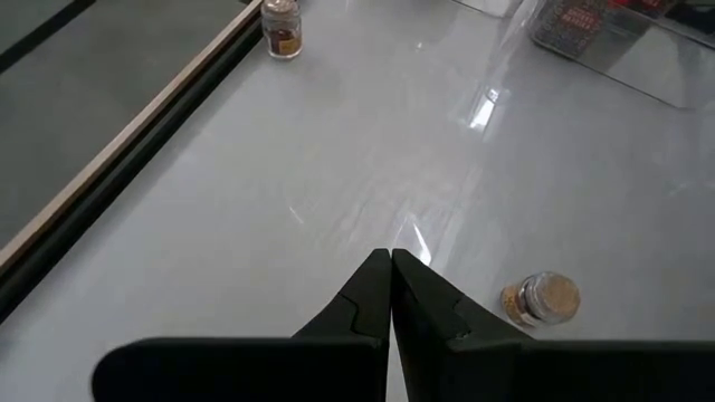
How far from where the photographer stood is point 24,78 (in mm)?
1347

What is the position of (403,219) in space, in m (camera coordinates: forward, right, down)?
(0.346, 0.042, 0.015)

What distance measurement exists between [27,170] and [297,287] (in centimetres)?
140.3

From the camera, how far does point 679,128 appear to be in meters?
0.431

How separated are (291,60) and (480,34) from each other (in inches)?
9.62

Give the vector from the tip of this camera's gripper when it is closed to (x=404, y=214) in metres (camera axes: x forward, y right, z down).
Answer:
(0.238, 0.033, -0.009)

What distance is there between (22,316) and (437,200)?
1.176ft

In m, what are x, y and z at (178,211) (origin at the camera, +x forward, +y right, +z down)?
(0.325, -0.164, 0.007)

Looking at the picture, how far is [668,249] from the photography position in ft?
1.191

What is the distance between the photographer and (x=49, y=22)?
1467mm

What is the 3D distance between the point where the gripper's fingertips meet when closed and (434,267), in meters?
0.231

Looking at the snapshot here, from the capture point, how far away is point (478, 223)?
13.86 inches

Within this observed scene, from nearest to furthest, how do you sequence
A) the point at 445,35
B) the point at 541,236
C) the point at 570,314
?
1. the point at 570,314
2. the point at 541,236
3. the point at 445,35

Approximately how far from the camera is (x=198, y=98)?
0.370 metres

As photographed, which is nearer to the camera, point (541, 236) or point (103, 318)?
point (103, 318)

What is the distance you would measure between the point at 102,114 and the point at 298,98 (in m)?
1.303

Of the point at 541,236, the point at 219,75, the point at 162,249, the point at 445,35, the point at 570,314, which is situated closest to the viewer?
the point at 570,314

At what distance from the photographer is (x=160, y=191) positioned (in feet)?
1.082

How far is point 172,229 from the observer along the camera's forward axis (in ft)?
1.043

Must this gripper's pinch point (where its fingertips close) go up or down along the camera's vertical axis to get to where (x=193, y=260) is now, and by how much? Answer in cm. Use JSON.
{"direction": "down", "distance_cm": 3.0}

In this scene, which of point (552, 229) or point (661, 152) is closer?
point (552, 229)

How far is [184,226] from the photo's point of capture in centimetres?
32.0

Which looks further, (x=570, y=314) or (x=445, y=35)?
(x=445, y=35)

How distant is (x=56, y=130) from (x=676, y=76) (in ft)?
5.583

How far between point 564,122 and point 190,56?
4.928ft

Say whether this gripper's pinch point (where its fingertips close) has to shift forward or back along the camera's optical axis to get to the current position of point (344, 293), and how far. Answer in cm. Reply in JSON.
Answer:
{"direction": "back", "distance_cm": 3.5}

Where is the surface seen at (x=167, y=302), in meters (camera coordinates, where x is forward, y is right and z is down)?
(0.294, -0.157, 0.080)
